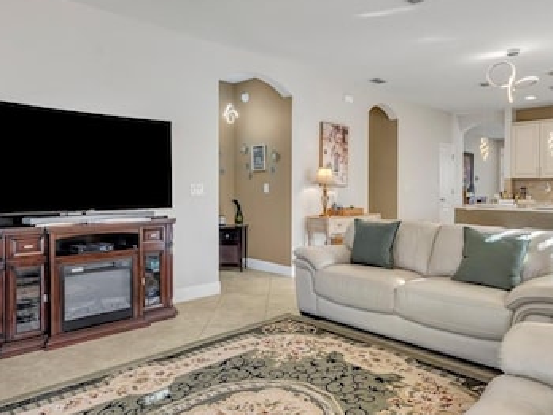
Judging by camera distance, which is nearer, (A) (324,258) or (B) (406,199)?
(A) (324,258)

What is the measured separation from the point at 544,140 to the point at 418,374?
715 cm

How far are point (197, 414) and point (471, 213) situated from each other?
15.9ft

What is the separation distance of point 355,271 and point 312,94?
3.03 meters

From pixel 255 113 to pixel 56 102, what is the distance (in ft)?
10.4

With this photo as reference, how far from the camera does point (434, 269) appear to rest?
11.8 ft

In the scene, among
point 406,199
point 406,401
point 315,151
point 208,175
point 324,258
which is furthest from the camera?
point 406,199

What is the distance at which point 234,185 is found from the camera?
680 centimetres

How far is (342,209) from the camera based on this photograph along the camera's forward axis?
6.09 metres

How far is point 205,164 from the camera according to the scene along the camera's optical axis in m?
4.68

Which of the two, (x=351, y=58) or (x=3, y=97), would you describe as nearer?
(x=3, y=97)

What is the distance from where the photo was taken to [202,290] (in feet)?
15.4

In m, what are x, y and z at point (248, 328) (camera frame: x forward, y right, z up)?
(3.68, -0.23, -0.99)

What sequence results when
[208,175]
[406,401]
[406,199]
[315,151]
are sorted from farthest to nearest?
[406,199]
[315,151]
[208,175]
[406,401]

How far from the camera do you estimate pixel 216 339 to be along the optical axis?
135 inches

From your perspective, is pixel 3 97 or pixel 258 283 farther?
pixel 258 283

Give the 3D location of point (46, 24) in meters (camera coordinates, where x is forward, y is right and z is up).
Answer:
(3.54, -1.89, 1.51)

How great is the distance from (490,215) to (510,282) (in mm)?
3025

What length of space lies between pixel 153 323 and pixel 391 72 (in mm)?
4395

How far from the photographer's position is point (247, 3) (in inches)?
144

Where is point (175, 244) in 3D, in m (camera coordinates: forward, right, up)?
(4.47, -1.02, -0.36)

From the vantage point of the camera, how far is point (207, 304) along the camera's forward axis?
175 inches

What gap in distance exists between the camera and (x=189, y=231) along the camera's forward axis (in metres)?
4.58
